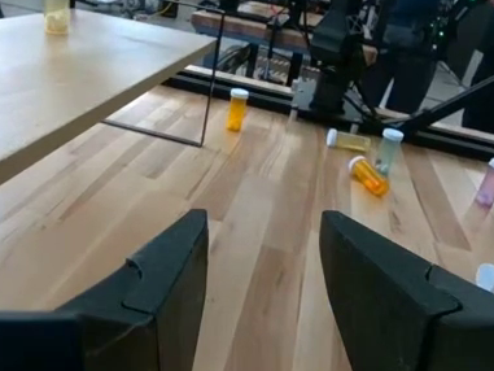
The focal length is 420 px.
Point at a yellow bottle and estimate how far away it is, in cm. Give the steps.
Pixel: (362, 169)
Edges: (352, 159), (385, 192)
Size in pixels = √((385 − 352)² + (192 − 159)²) = 47 px
Physical size ≈ 6.4 cm
Depth = focal length × physical size / size in pixels = 420 × 6.4 / 47 = 57.2 cm
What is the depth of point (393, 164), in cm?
62.4
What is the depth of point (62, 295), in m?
0.303
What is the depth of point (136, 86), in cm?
30.1
